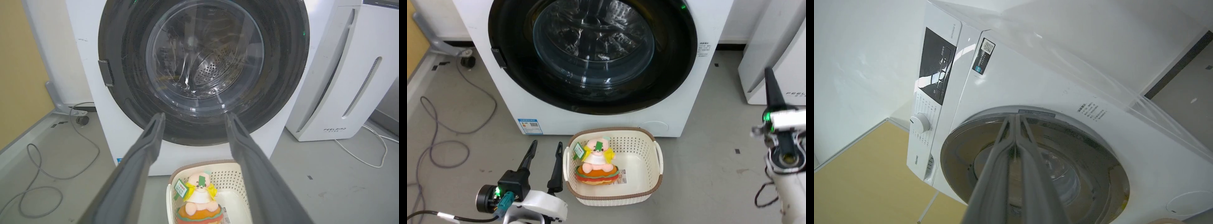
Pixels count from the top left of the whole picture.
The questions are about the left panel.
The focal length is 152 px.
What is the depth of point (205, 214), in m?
0.45
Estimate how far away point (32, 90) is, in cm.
75.0
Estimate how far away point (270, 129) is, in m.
0.53
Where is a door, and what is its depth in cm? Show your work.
Position in the image: (280, 78)
Edge pixels: (101, 73), (302, 73)
Apparent size = 302 - 101 = 201 px
True size: about 48.3 cm
Depth = focal length * true size / apparent size = 152 * 48.3 / 201 = 36.5 cm
